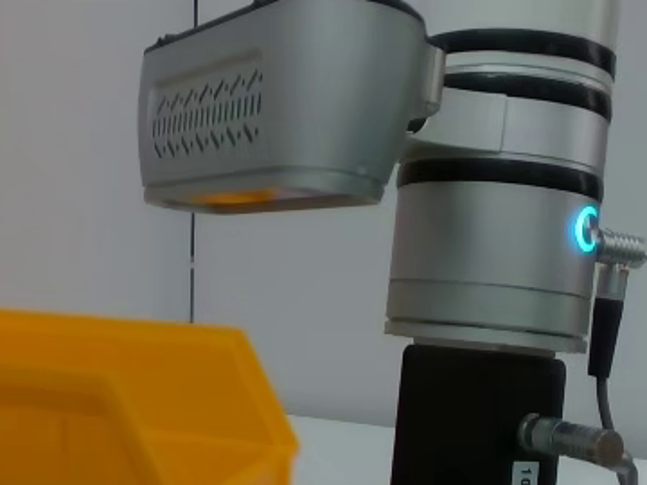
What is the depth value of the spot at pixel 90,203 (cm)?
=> 81.8 cm.
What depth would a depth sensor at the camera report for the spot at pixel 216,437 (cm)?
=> 57.1 cm.
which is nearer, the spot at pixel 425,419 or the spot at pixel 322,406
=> The spot at pixel 425,419.
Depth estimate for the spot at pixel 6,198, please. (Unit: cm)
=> 72.3 cm.
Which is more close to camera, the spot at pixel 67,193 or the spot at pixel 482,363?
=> The spot at pixel 482,363.
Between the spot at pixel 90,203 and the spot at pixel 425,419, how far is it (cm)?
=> 57.1 cm.
